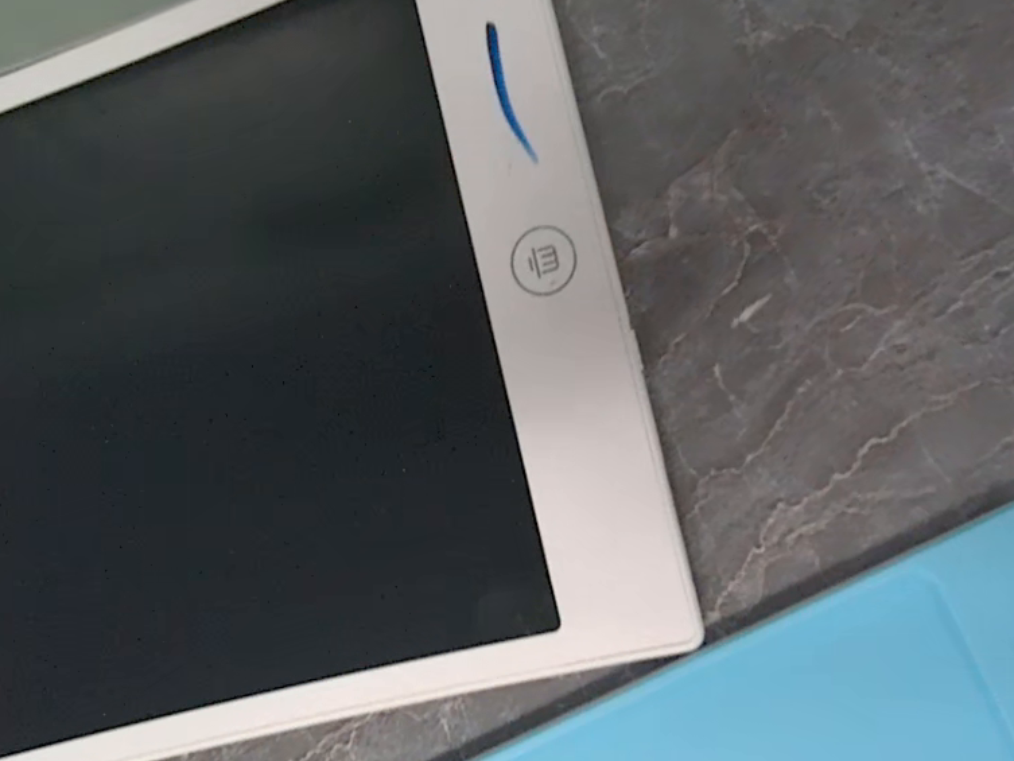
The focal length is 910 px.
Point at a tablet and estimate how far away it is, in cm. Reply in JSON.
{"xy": [93, 392], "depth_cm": 20.7}
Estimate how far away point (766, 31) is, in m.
0.186
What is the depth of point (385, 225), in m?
0.197
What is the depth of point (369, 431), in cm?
19.6
